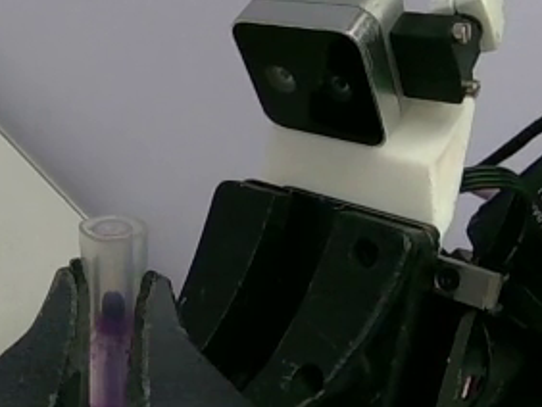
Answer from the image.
**Please tell me the depth of pixel x=475, y=87 as seen from the camera.
1: 4.8 cm
2: 42.6 cm
3: 9.9 cm
4: 20.6 cm**
4

**depth of pixel x=510, y=375
1: 17.7 cm
2: 28.6 cm**
2

**Distance of pixel x=364, y=217 from camera < 10 cm?
1: No
2: Yes**
1

**Give me the depth of pixel x=429, y=85.
1: 20.4 cm
2: 37.3 cm**
1

**What's the range from the camera to pixel x=212, y=283?
1: 20.2 cm
2: 6.2 cm
3: 11.1 cm**
1

**Tell me if pixel x=220, y=37 is farther away than pixel x=391, y=388.
1: Yes
2: No**
1

